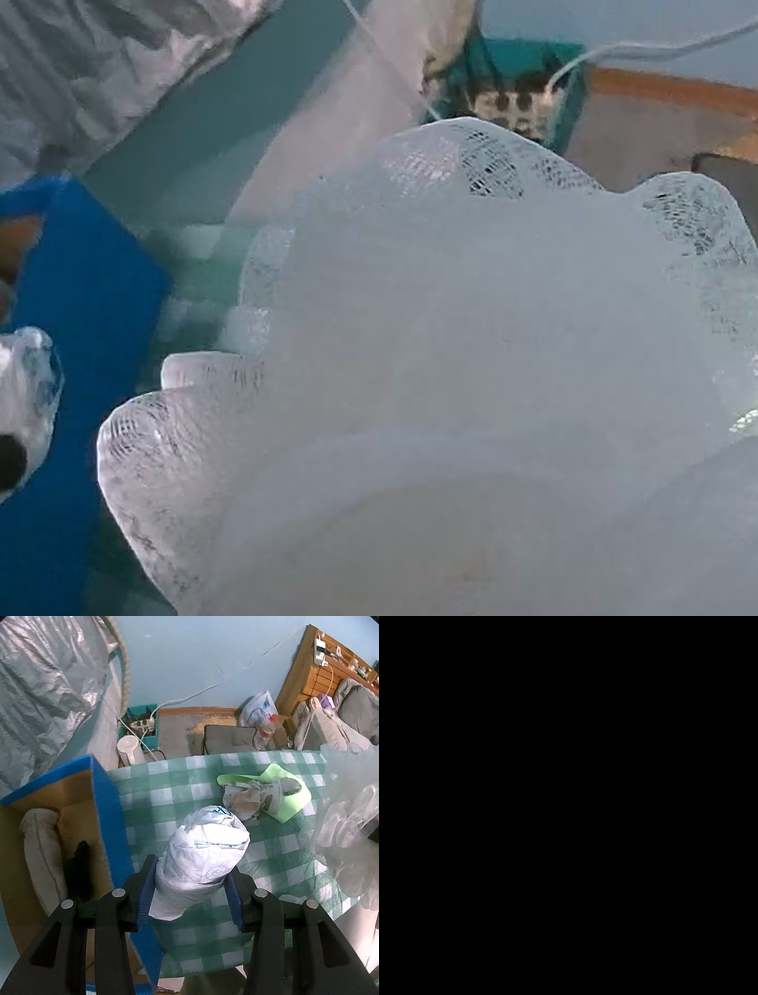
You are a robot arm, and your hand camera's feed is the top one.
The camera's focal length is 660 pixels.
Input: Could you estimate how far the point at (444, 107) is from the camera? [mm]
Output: 1310 millimeters
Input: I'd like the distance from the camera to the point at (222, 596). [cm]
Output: 7.6 centimeters
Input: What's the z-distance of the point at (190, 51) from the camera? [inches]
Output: 23.1 inches
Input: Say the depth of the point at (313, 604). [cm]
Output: 7.3 centimeters
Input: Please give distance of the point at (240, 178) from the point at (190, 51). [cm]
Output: 30.3 centimeters
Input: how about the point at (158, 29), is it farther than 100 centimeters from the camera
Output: nope
